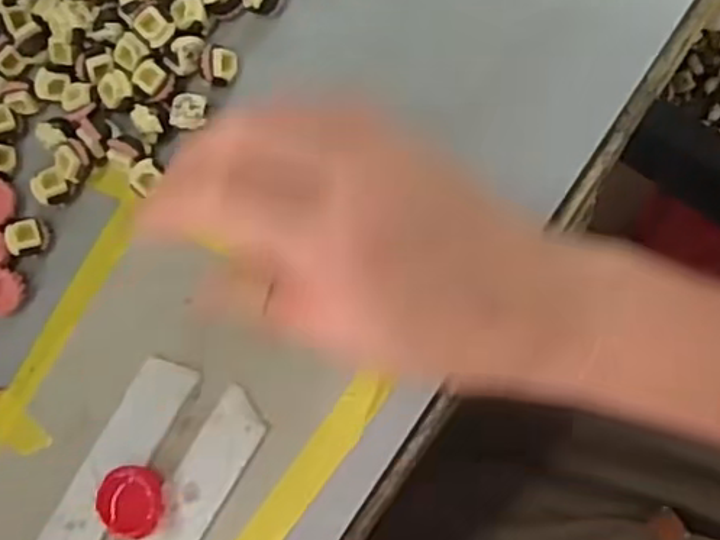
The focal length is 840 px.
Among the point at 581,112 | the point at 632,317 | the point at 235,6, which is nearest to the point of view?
the point at 632,317

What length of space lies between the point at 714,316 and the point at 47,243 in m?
0.265

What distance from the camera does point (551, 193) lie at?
12.37 inches

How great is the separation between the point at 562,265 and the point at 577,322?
0.060 ft

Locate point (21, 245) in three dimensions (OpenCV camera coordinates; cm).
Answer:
(-14.1, -1.0, 35.7)

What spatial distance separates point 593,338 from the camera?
262mm

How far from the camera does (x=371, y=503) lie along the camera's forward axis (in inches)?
12.78

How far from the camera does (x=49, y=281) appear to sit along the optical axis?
1.188ft

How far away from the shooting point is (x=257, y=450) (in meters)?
0.330

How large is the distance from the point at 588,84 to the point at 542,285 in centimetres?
9.9

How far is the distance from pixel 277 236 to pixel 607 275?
104 mm

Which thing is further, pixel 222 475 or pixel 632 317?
pixel 222 475

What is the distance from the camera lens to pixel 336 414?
12.81 inches

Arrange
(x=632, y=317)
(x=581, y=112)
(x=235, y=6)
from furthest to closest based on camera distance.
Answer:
(x=235, y=6) > (x=581, y=112) > (x=632, y=317)

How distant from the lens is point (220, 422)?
0.334 m

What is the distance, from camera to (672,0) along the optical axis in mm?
318

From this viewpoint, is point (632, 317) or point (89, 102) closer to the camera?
point (632, 317)

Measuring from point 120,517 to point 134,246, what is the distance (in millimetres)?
109

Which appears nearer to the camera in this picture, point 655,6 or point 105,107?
point 655,6

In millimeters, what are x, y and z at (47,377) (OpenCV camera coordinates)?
(-131, 45, 356)

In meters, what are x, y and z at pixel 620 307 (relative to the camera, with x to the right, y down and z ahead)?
(0.082, 0.012, 0.263)

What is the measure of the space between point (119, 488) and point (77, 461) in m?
0.028

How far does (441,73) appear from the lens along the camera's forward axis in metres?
0.325
